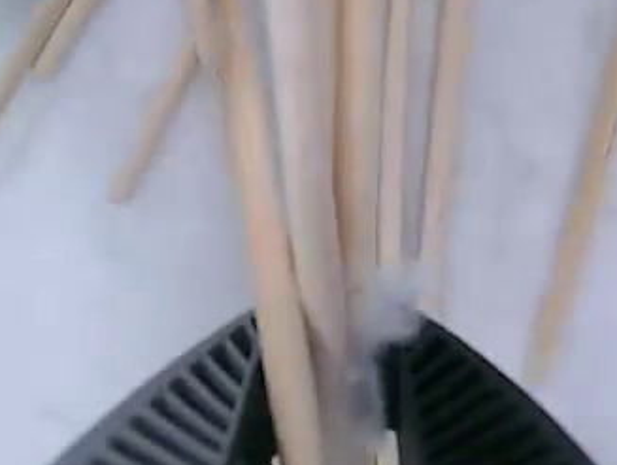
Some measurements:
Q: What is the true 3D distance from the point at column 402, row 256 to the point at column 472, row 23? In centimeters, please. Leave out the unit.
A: 5.5
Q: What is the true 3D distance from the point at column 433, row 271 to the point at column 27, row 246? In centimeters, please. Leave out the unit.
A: 11.7
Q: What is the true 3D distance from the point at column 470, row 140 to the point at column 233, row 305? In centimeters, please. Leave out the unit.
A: 7.7
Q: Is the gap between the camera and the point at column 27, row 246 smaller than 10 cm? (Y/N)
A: N.
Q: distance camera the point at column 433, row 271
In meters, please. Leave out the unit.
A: 0.196
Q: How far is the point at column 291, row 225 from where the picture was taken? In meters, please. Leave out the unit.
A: 0.121
